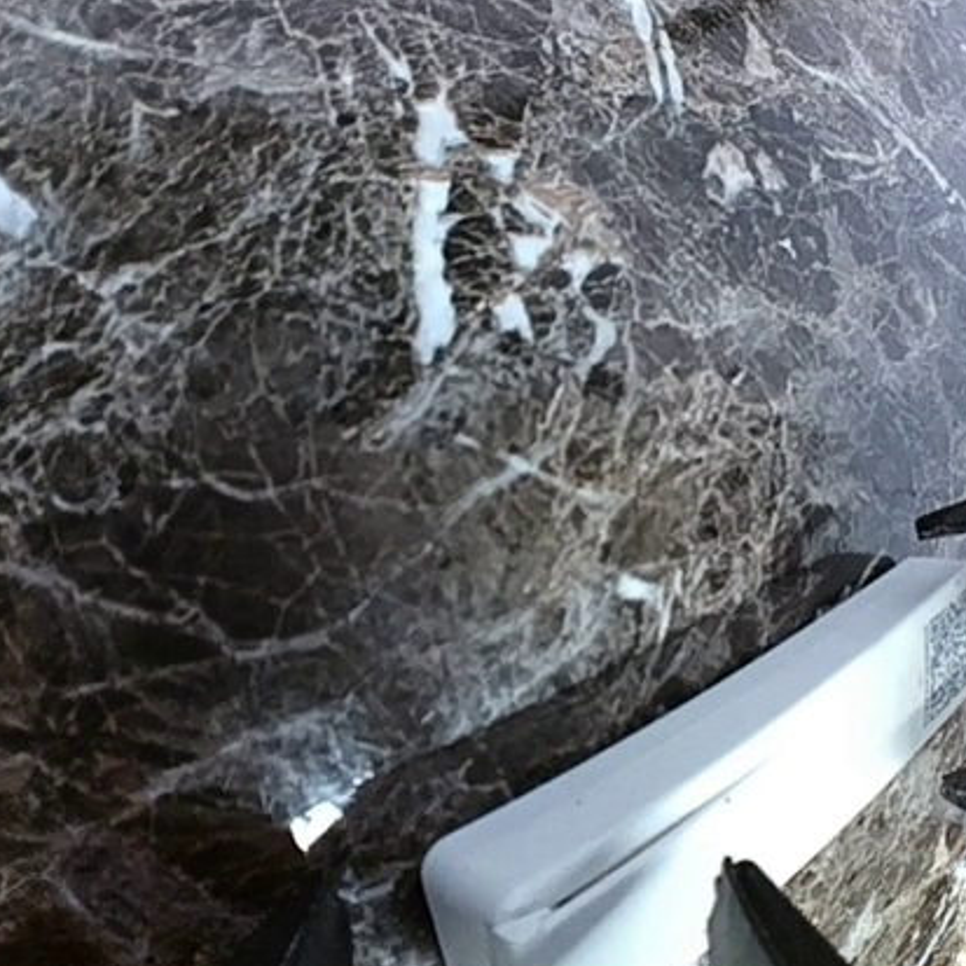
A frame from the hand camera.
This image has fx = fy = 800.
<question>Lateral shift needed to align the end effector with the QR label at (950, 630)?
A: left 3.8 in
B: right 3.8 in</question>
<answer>B</answer>
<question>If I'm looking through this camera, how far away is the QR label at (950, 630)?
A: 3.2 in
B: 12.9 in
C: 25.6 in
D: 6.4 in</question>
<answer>D</answer>
